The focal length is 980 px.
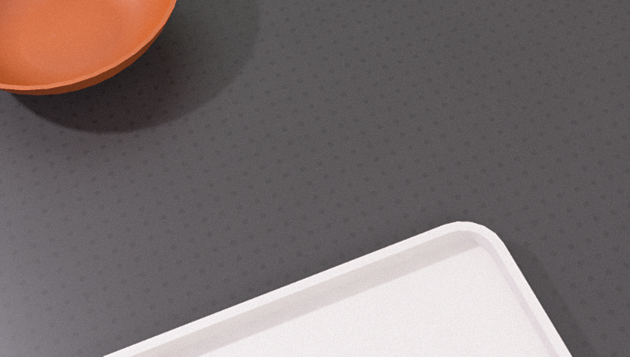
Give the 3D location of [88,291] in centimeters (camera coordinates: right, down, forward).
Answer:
(-11.9, 5.9, 51.3)

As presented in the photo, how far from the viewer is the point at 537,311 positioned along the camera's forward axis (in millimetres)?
472

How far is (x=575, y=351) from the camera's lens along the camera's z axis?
0.474 m

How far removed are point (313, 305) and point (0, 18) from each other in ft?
0.943

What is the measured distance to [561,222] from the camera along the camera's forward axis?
1.693ft

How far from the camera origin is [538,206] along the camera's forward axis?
0.522 m

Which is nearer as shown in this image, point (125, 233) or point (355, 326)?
point (355, 326)

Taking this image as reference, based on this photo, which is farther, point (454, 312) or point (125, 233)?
point (125, 233)

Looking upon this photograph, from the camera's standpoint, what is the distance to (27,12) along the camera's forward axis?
628 millimetres

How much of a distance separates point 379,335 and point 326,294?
0.115 ft

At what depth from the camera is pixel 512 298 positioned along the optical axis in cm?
48.9

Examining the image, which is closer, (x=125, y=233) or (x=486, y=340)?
(x=486, y=340)

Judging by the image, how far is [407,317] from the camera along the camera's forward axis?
0.488 metres

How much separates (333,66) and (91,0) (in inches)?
6.62

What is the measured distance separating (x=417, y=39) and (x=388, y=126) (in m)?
0.068

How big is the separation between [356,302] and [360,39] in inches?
7.14

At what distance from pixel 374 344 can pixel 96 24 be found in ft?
0.921

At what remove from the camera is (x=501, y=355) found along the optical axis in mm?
473

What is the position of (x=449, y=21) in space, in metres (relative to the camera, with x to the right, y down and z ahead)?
(0.083, -0.097, 0.602)

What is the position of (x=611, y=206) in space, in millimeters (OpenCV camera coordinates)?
(158, 15, 519)

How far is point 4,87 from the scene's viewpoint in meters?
0.544
